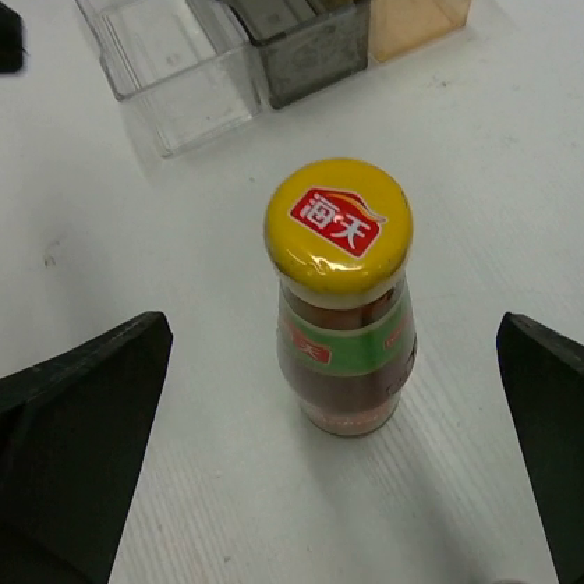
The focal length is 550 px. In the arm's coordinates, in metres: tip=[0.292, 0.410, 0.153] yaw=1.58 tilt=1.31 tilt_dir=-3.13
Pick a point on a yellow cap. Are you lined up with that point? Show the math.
Yellow cap: at (339, 218)
Where the gripper would land if it went straight down: (330, 324)
Gap right in the picture ≈ 0.003 m
Gap up in the picture ≈ 0.010 m
Picture right, in the arm's axes = (cos(yaw), sin(yaw)) = (cos(1.58), sin(1.58)) = (-0.009, 1.000)
Picture up, in the arm's axes = (-sin(yaw), cos(yaw)) = (-1.000, -0.009)
Move = gap right × picture right + gap up × picture up = 0.003 × (-0.009, 1.000) + 0.010 × (-1.000, -0.009) = (-0.010, 0.003) m
Goal = tip + move = (0.292, 0.410) + (-0.010, 0.003) = (0.282, 0.413) m
Distance to move = √((-0.010)² + 0.003²) = 0.010 m
Lined up (within 0.02 m)? 0.010 < 0.02, so yes
